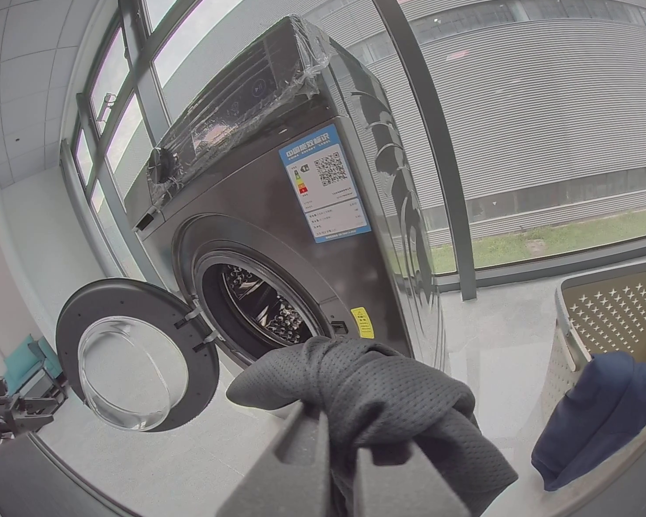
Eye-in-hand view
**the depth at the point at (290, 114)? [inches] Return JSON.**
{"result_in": 7.8}

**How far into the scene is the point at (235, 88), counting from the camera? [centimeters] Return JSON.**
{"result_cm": 20.4}

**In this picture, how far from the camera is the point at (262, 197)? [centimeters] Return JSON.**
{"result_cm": 26.3}

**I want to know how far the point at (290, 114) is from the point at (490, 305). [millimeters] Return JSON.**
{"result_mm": 969}

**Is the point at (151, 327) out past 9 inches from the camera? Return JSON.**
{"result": true}

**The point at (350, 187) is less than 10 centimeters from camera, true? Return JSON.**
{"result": false}

